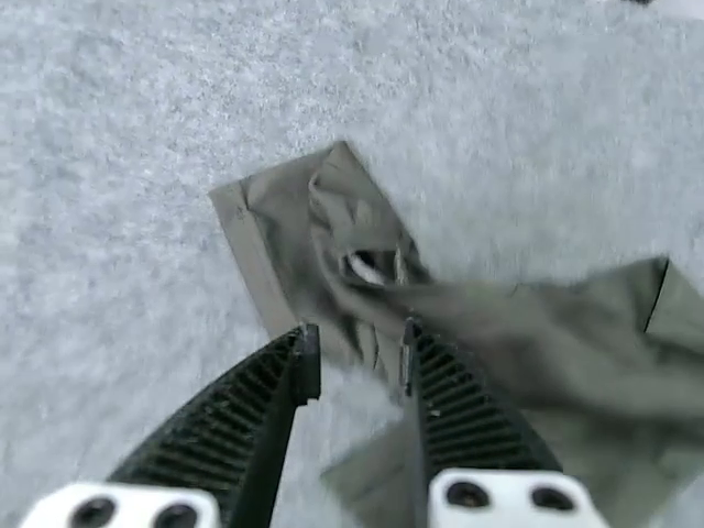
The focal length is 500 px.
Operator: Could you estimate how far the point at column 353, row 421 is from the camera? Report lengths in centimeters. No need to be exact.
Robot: 26 centimeters
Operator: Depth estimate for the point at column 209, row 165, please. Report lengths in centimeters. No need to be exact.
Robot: 27 centimeters
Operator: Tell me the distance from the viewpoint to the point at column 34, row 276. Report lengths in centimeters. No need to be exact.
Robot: 26 centimeters
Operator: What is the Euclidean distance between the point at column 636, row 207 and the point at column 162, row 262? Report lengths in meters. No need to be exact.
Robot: 0.27 meters
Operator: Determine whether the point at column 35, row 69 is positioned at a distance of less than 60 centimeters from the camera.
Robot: yes
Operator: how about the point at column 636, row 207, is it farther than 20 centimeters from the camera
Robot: yes
